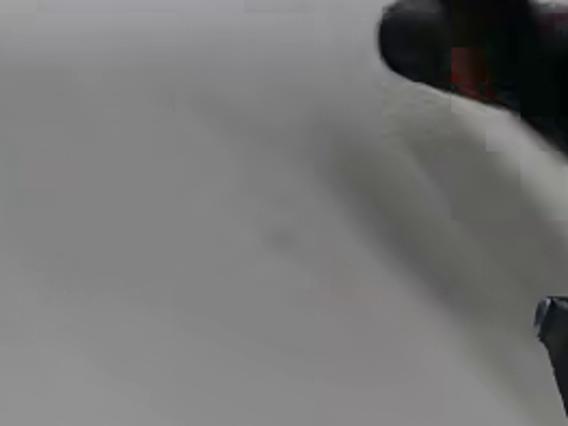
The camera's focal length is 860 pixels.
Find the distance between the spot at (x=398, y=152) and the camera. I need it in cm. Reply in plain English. 35.1 cm or so.
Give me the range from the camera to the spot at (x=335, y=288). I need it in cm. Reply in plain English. The spot at (x=335, y=288) sits about 29.9 cm away.
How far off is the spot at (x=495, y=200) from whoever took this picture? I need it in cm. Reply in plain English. Depth: 34.1 cm.
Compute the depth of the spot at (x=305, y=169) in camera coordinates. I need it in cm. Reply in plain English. It's about 33.6 cm away.
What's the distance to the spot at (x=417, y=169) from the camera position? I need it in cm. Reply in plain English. Somewhere near 34.6 cm.
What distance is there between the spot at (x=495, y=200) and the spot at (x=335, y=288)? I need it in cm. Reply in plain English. My estimate is 8.2 cm.
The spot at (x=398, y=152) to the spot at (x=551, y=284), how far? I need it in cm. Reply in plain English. ~7.8 cm
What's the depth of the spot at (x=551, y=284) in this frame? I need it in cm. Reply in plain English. Approximately 31.6 cm.
